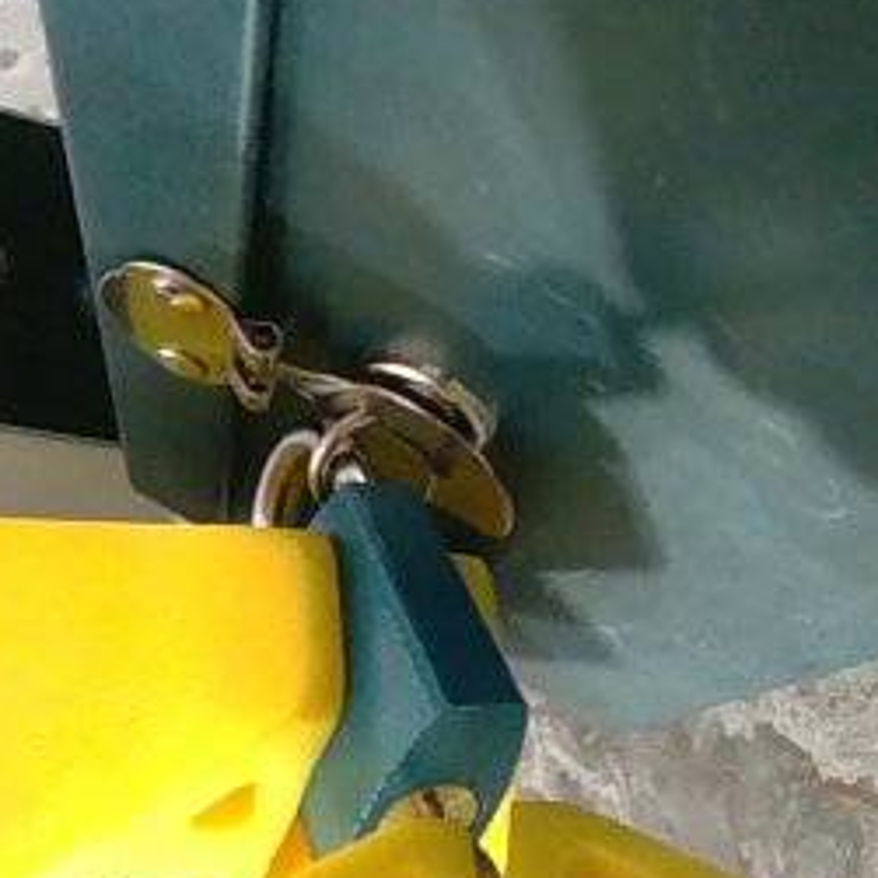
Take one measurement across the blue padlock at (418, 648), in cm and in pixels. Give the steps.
True span ≈ 2.2 cm
Edge pixels: (413, 799), (424, 502)
Span in pixels = sqrt((424 - 413)^2 + (799 - 502)^2) = 297 px
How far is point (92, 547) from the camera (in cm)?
10.0
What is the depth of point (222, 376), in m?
0.12
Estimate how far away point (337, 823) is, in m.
0.10
